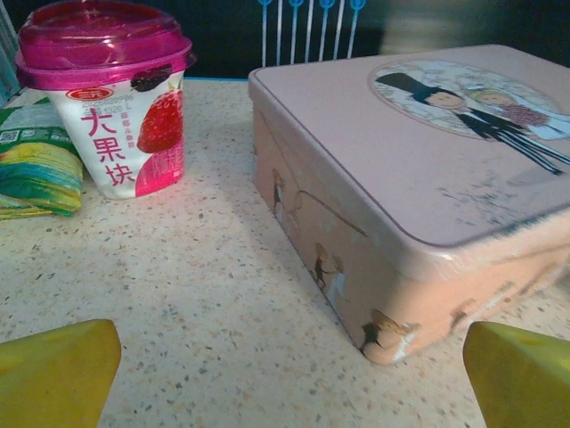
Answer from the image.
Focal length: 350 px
Reading the camera's view from left to right, is the gripper reached before the cartoon couple @ column 523, row 119?
(1) yes
(2) no
Answer: 1
To get closer to the cartoon couple @ column 523, row 119, which way should the gripper slide sideways in the camera's view, right or left?
(1) right
(2) left
Answer: 1
